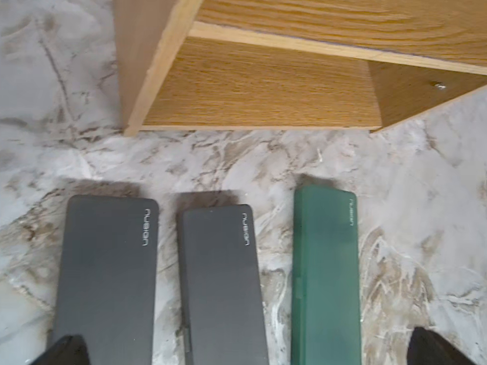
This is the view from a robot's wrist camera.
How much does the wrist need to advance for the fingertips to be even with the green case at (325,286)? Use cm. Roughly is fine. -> About 18 cm.
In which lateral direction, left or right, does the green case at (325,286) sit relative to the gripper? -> Right.
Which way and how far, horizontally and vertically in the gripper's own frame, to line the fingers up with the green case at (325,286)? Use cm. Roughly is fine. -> Right 8 cm; down 16 cm.
